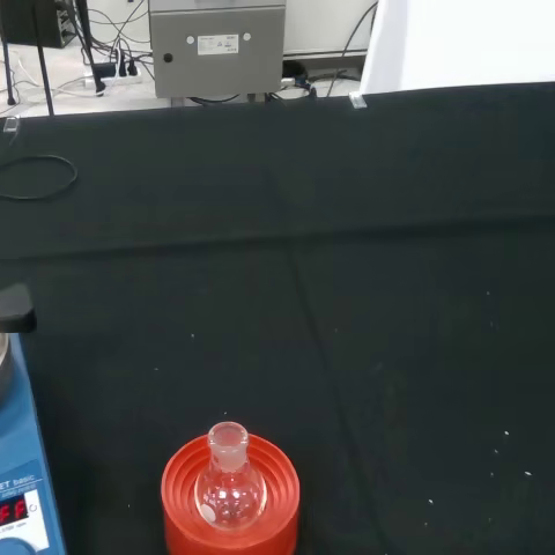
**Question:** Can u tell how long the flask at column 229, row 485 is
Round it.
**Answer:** 7 cm

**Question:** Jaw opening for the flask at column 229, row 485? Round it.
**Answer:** 4 cm

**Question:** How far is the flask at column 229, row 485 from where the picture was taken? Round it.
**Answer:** 47 cm

